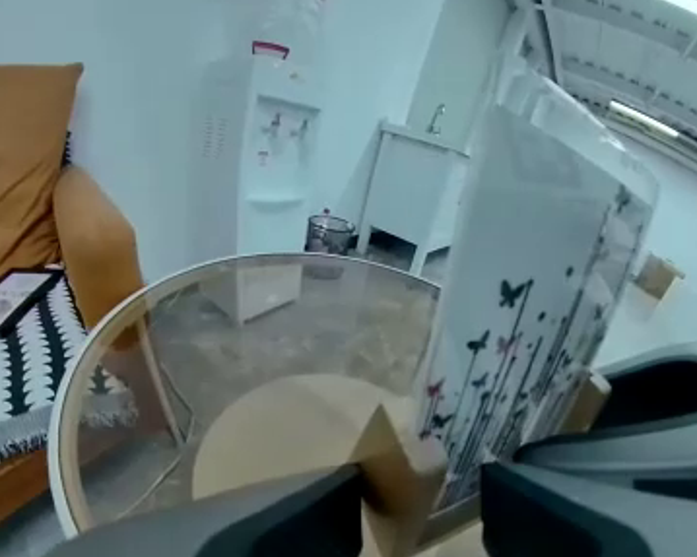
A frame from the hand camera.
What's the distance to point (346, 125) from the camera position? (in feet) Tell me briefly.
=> Somewhere near 4.5 feet.
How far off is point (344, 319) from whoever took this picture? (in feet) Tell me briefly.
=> 1.9 feet or so.
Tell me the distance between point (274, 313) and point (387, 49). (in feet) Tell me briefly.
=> 4.8 feet or so.
